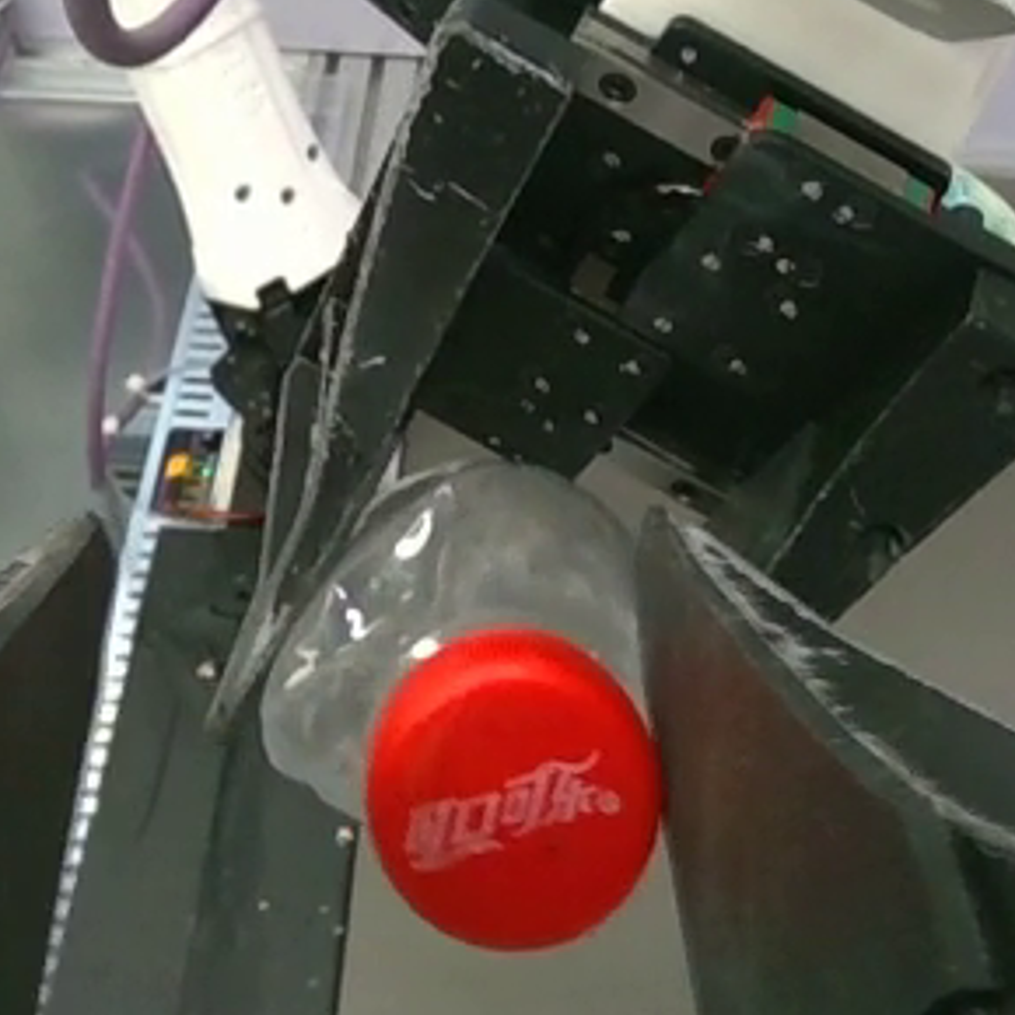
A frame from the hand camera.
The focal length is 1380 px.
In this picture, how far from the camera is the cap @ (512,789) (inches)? approximately 5.2 inches
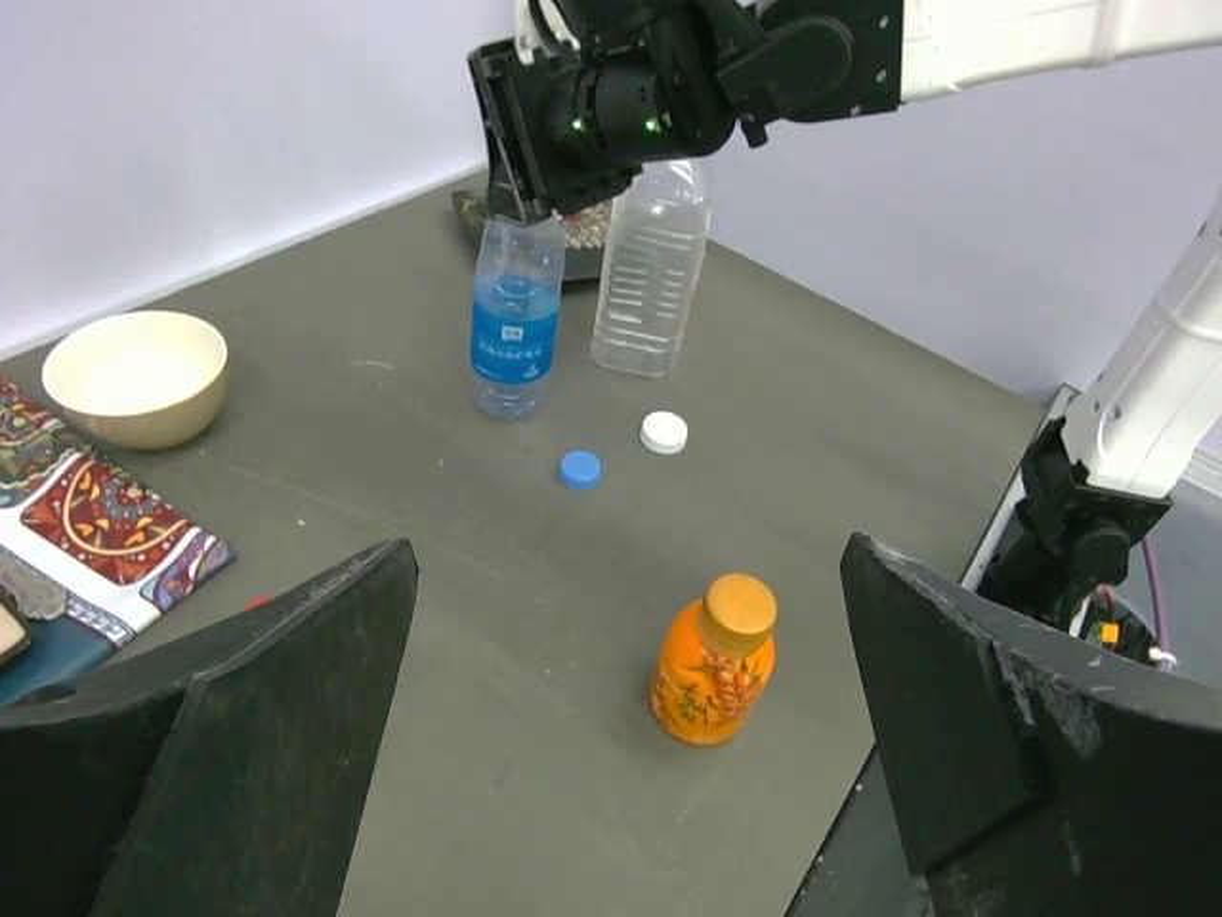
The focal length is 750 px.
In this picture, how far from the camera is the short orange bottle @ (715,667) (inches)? approximately 16.1 inches
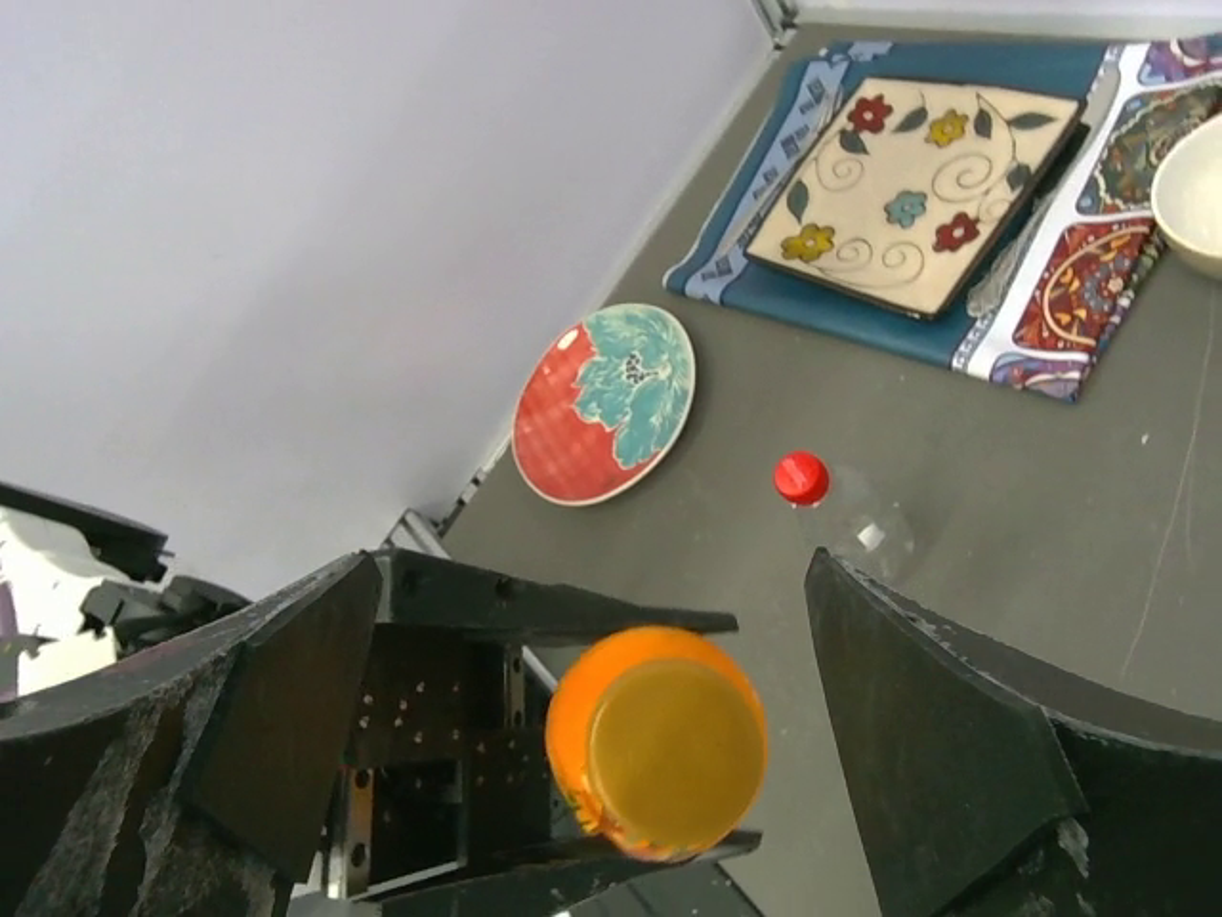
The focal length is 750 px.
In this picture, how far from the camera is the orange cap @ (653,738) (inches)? approximately 7.5 inches
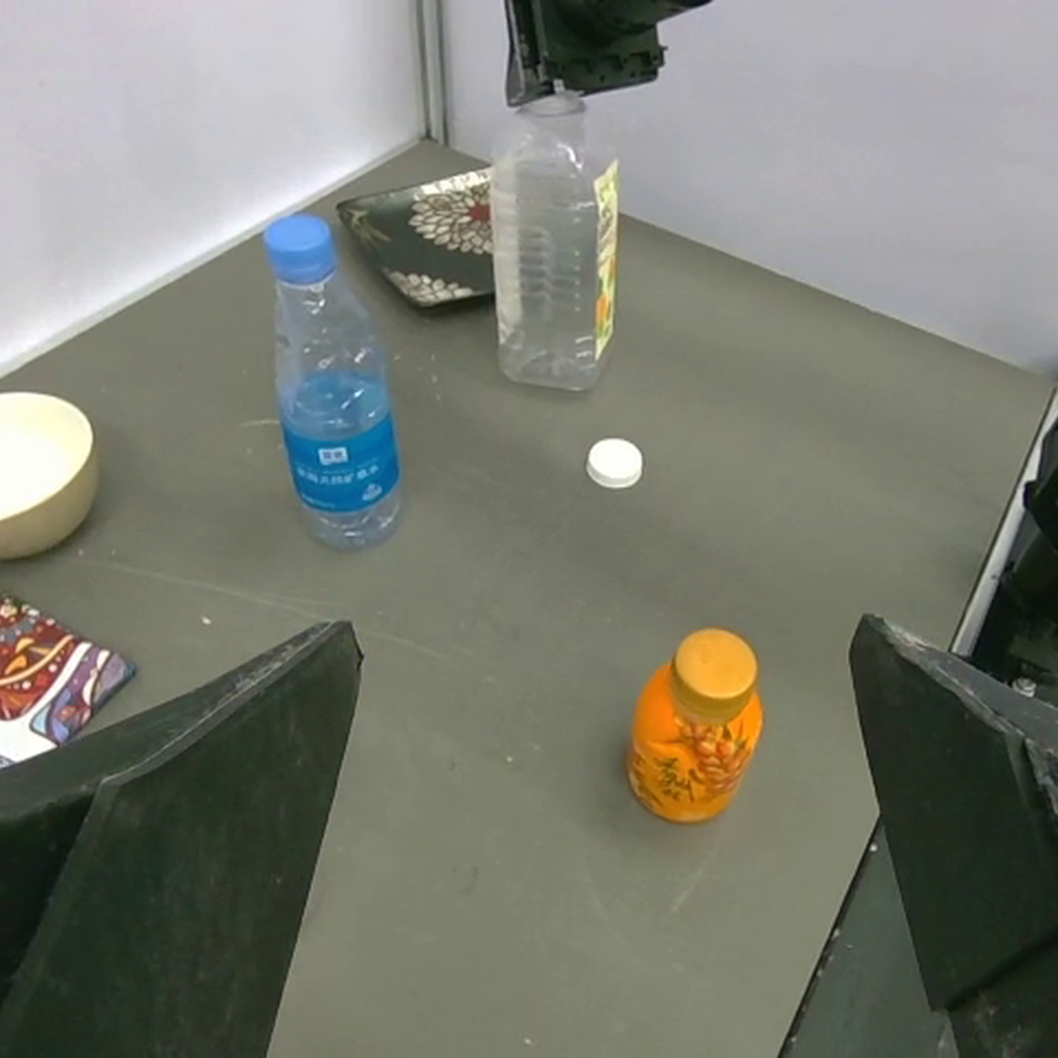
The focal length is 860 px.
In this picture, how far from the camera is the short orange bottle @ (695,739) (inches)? approximately 16.2 inches
